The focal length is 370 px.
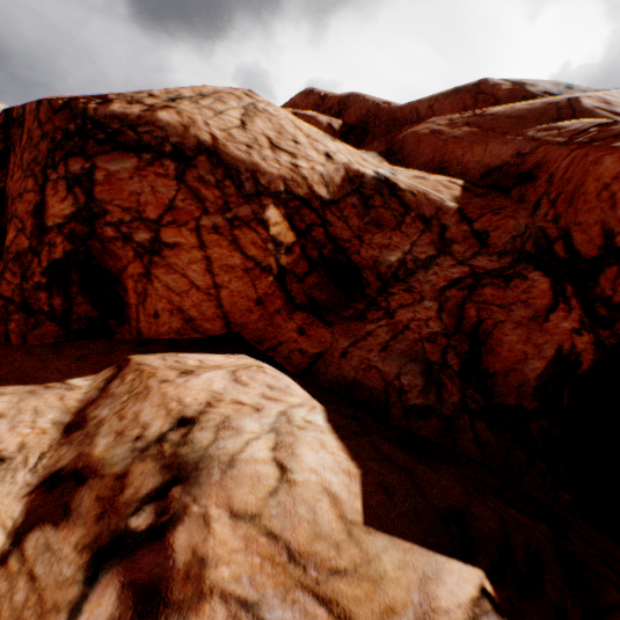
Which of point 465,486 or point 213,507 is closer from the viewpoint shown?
point 213,507

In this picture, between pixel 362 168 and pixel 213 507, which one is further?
pixel 362 168

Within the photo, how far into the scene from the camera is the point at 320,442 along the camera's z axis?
16.2 ft

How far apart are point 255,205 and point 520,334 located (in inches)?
258

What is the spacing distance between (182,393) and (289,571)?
9.95 feet

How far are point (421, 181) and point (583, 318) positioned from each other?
18.1 ft

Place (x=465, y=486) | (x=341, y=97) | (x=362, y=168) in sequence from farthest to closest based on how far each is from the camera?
(x=341, y=97), (x=362, y=168), (x=465, y=486)

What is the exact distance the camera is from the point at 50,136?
28.6 feet

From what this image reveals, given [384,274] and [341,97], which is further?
[341,97]

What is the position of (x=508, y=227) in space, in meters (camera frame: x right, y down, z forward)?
(4.87, -2.01, 8.87)

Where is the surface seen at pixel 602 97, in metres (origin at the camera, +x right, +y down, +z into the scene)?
(10.15, -7.35, 12.52)

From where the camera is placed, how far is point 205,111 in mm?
9287

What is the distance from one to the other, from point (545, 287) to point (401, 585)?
7.06 m

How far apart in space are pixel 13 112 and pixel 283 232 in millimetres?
8165

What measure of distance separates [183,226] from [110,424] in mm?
4374

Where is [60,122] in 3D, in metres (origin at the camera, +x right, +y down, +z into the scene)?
(-5.51, -4.15, 8.75)

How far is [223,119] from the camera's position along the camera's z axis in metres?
9.29

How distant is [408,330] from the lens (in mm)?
8270

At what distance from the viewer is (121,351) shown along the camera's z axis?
7.78 m

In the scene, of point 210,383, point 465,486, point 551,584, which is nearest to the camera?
point 551,584

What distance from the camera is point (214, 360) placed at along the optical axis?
24.2ft

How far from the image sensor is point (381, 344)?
820 cm

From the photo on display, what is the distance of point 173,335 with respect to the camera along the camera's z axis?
8.48 m
